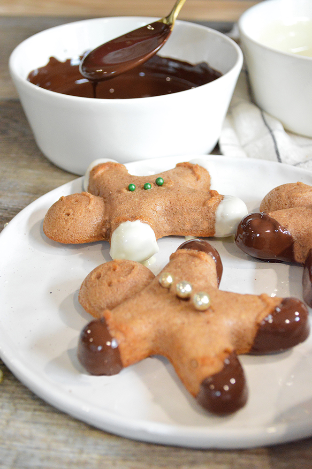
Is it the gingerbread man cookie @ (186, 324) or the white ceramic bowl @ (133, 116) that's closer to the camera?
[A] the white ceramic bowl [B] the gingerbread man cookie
[B] the gingerbread man cookie
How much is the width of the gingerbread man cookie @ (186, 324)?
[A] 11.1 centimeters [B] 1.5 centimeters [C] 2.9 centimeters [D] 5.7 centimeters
[D] 5.7 centimeters
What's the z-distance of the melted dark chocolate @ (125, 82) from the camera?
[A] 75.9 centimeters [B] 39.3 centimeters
[B] 39.3 centimeters
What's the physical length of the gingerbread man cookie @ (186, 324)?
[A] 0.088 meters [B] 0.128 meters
[A] 0.088 meters
